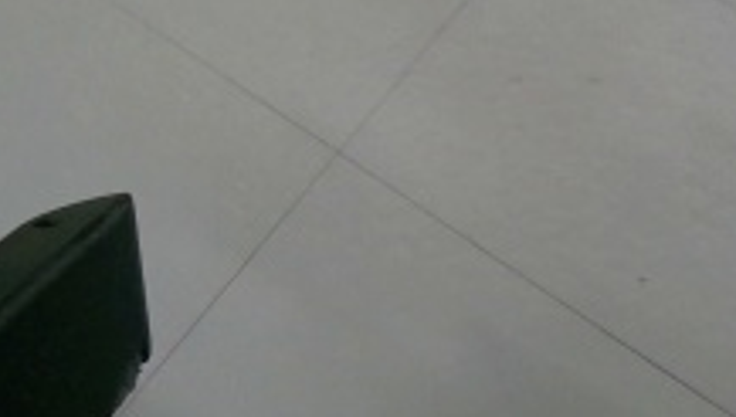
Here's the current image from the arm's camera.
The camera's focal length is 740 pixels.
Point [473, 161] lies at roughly 0.182 metres from the camera.
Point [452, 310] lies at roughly 0.169 metres from the camera.
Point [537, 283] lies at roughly 0.169 metres from the camera.
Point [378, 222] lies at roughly 0.180 metres from the camera.
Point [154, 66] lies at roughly 0.206 metres from the camera.
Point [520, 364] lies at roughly 0.163 metres from the camera.
